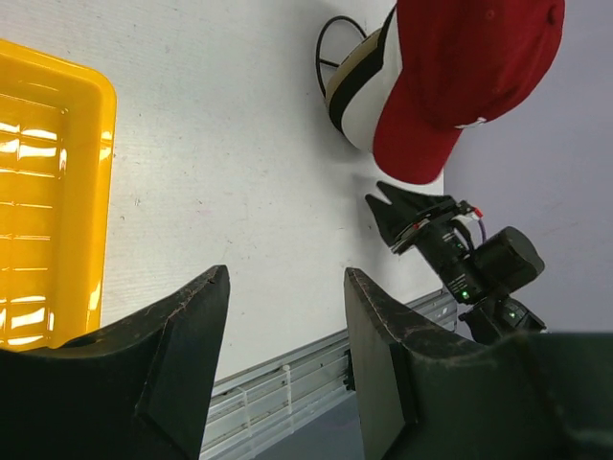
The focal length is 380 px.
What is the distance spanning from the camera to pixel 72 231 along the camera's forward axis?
278mm

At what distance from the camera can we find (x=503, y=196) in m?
0.763

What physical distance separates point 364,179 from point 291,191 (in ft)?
0.529

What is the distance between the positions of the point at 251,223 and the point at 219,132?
10.9 cm

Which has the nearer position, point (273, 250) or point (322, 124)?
point (273, 250)

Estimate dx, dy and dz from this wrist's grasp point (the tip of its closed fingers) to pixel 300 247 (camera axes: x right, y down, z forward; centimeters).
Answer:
(0.7, 0.2, 35.6)

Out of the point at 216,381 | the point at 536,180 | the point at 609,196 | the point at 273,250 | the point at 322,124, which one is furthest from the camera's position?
the point at 536,180

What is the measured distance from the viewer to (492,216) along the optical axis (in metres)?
0.781

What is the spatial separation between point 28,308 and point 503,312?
0.503 meters

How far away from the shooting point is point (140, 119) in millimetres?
348

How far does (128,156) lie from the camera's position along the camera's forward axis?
343mm

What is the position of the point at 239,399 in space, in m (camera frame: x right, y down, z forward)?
(-0.071, 0.198, 0.448)

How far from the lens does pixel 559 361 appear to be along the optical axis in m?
0.032

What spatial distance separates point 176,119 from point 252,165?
0.102m

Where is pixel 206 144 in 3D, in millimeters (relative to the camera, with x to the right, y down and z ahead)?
(-98, -95, 398)

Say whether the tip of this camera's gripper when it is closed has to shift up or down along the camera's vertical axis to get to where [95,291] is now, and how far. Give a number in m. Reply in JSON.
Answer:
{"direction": "down", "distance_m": 0.025}

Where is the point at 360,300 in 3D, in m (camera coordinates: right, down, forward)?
(0.017, 0.019, 0.106)

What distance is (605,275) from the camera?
656 mm

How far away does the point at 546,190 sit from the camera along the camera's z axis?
709 millimetres

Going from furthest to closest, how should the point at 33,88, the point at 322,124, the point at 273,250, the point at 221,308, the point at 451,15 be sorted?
the point at 322,124, the point at 273,250, the point at 451,15, the point at 33,88, the point at 221,308

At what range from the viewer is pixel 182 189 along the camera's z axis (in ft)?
1.253

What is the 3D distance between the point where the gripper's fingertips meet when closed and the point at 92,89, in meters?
0.217

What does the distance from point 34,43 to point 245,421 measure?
435 mm

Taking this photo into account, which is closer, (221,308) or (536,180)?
(221,308)

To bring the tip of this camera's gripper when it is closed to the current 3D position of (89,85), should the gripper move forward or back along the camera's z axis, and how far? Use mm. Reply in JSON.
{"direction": "forward", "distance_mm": 112}

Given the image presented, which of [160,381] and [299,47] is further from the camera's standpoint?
[299,47]

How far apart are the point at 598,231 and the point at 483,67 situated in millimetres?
503
